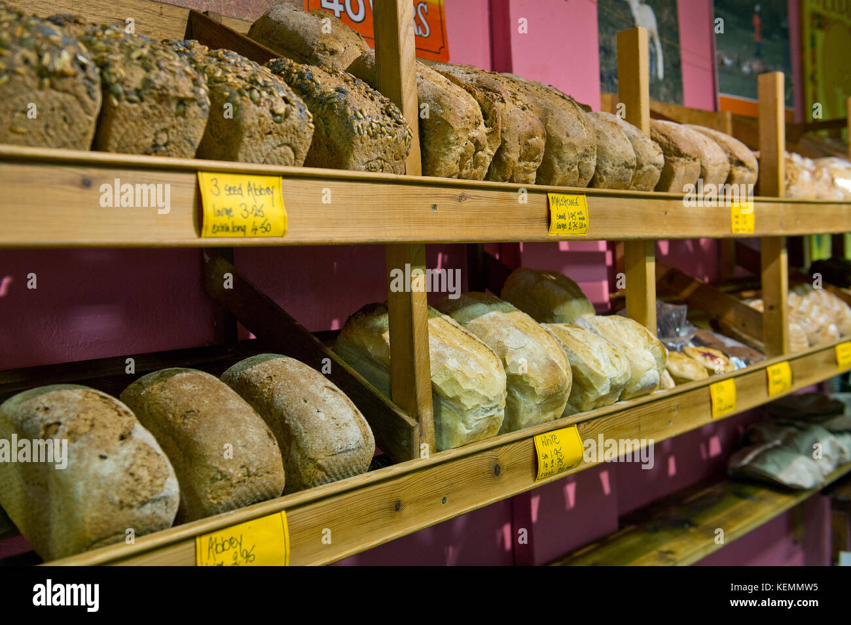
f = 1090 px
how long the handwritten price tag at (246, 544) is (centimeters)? around 9.8 centimeters
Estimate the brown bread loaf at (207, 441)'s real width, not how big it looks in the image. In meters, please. around 0.106 meters
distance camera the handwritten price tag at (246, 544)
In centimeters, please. around 111.5 centimeters
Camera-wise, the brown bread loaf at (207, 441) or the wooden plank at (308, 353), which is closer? the brown bread loaf
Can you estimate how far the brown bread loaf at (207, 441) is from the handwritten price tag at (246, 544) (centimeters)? around 12.4 centimeters
